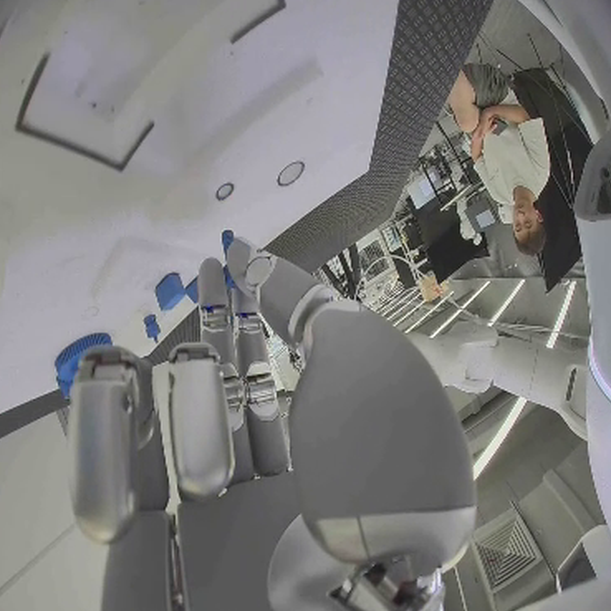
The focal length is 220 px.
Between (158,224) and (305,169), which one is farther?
(305,169)

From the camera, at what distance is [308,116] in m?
0.114

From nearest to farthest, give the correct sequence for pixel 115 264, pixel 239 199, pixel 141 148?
pixel 141 148 → pixel 115 264 → pixel 239 199

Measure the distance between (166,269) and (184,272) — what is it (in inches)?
0.91

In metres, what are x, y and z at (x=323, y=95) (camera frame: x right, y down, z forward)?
(0.011, -0.093, 0.105)

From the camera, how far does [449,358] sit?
1.234 feet

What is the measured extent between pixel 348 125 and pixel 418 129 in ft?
0.418

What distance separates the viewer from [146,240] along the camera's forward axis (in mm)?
115

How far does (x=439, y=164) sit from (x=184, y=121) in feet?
9.229

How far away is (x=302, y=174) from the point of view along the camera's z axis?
6.51 inches

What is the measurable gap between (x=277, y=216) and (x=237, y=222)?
0.148 ft

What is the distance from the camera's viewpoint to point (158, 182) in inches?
3.55

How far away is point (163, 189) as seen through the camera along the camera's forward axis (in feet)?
0.314

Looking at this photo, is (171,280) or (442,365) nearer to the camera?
(171,280)

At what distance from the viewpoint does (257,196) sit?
15.4 cm

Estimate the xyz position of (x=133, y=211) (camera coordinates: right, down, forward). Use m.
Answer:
(-0.087, -0.042, 0.091)

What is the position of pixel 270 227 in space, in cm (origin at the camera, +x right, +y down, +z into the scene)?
(-3.3, -6.1, 21.4)

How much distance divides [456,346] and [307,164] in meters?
0.391

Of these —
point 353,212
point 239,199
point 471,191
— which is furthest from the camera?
point 471,191

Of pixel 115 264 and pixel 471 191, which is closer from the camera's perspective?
pixel 115 264

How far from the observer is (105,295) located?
121mm

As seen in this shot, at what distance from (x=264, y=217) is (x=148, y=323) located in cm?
13.5

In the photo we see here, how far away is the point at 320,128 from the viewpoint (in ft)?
0.423
